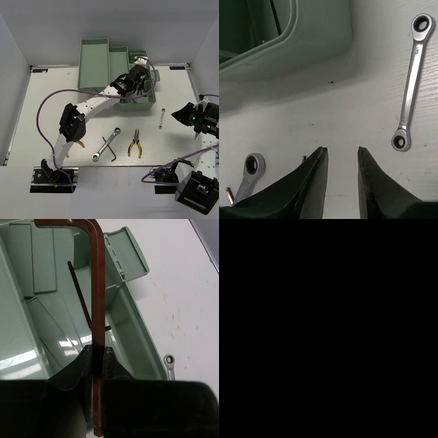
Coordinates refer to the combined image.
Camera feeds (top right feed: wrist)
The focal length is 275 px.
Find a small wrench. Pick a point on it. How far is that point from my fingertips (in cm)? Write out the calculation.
Where the fingertips would meet: pixel (342, 153), depth ≈ 14.9 cm
Small wrench: pixel (413, 83), depth ≈ 27.7 cm
Ahead = object depth - fingertip depth = 27.7 - 14.9 = 12.8 cm
Right of the fingertips ≈ 6.6 cm
Down from the fingertips ≈ -5.6 cm
Straight-line distance = √(ahead² + right² + down²) = √(12.8² + 6.6² + (-5.6)²) = 15.5 cm
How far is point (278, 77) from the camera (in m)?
0.396
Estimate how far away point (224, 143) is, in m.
0.477
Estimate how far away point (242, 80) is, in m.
0.377
